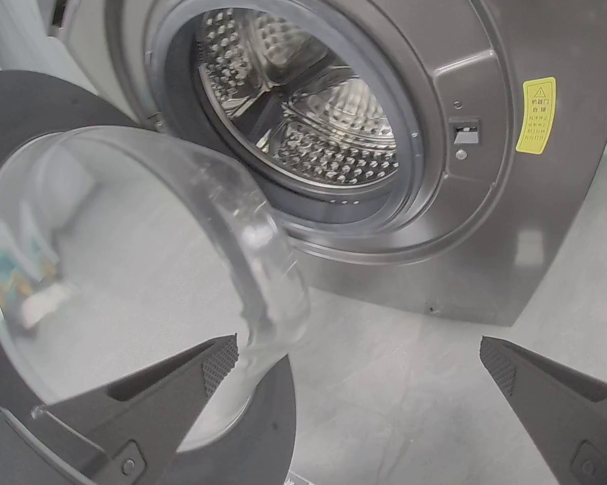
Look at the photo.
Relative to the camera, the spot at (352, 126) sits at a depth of 50.1 centimeters.
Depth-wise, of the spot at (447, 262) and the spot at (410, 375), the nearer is the spot at (447, 262).
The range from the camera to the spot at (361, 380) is 52.7 centimeters.
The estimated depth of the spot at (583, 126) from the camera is 9.1 centimeters.
